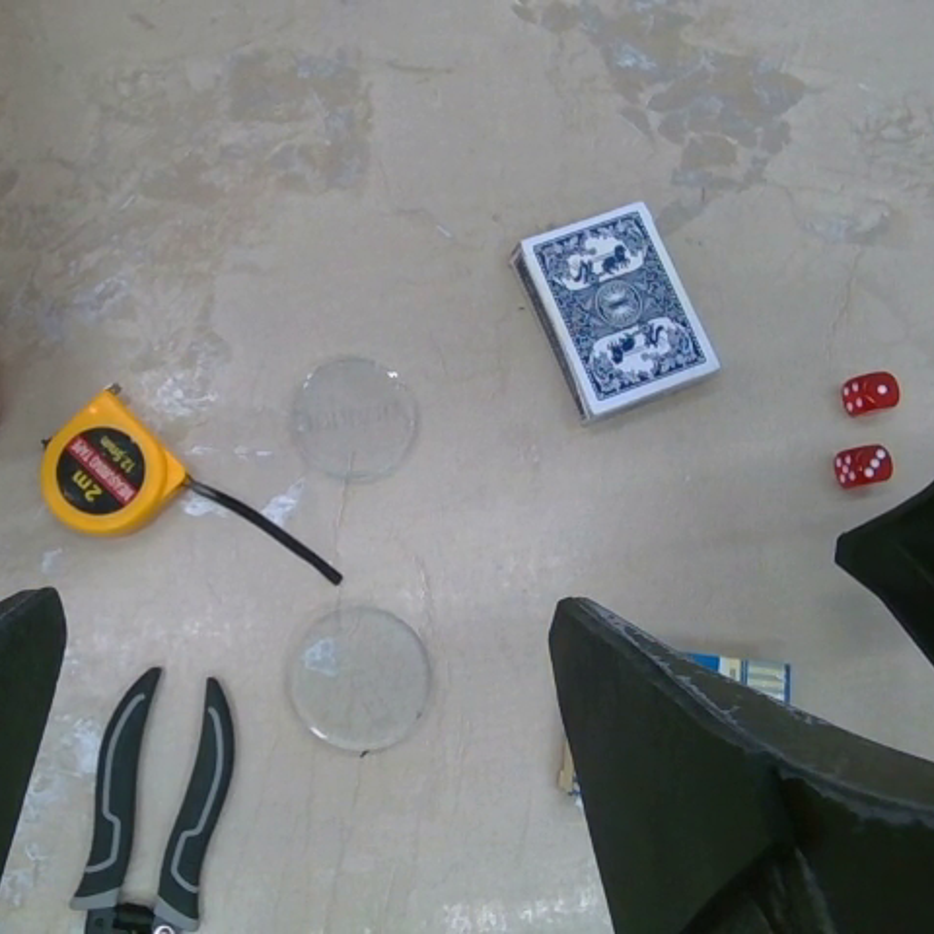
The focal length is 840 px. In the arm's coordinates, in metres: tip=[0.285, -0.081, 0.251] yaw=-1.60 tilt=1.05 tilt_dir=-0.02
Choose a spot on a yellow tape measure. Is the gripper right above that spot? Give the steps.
Yellow tape measure: pixel (109, 475)
Spot straight below the gripper: (332, 632)
Offset right in the picture ≈ -0.100 m
Offset up in the picture ≈ 0.068 m
Picture right, in the arm's axes = (cos(yaw), sin(yaw)) = (cos(-1.60), sin(-1.60)) = (-0.029, -1.000)
Picture up, in the arm's axes = (-sin(yaw), cos(yaw)) = (1.000, -0.029)
Move = offset right × picture right + offset up × picture up = -0.100 × (-0.029, -1.000) + 0.068 × (1.000, -0.029) = (0.071, 0.098) m
New position = tip + move = (0.285, -0.081) + (0.071, 0.098) = (0.356, 0.017) m
Distance to move = √(0.071² + 0.098²) = 0.121 m
Lined up (within 0.02 m)? 0.121 ≥ 0.02, so no
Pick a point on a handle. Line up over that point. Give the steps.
Handle: pixel (121, 744)
Spot straight below the gripper: (332, 632)
Offset right in the picture ≈ -0.092 m
Offset up in the picture ≈ -0.049 m
Picture right, in the arm's axes = (cos(yaw), sin(yaw)) = (cos(-1.60), sin(-1.60)) = (-0.029, -1.000)
Picture up, in the arm's axes = (-sin(yaw), cos(yaw)) = (1.000, -0.029)
Move = offset right × picture right + offset up × picture up = -0.092 × (-0.029, -1.000) + (-0.049) × (1.000, -0.029) = (-0.046, 0.093) m
New position = tip + move = (0.285, -0.081) + (-0.046, 0.093) = (0.239, 0.012) m
Distance to move = √((-0.046)² + 0.093²) = 0.104 m
Lined up already (within 0.02 m)? 0.104 ≥ 0.02, so no
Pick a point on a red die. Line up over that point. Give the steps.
Red die: pixel (866, 390)
Spot straight below the gripper: (332, 632)
Offset right in the picture ≈ 0.249 m
Offset up in the picture ≈ 0.112 m
Picture right, in the arm's axes = (cos(yaw), sin(yaw)) = (cos(-1.60), sin(-1.60)) = (-0.029, -1.000)
Picture up, in the arm's axes = (-sin(yaw), cos(yaw)) = (1.000, -0.029)
Move = offset right × picture right + offset up × picture up = 0.249 × (-0.029, -1.000) + 0.112 × (1.000, -0.029) = (0.105, -0.252) m
New position = tip + move = (0.285, -0.081) + (0.105, -0.252) = (0.390, -0.333) m
Distance to move = √(0.105² + (-0.252)²) = 0.273 m
Lined up already (within 0.02 m)? 0.273 ≥ 0.02, so no
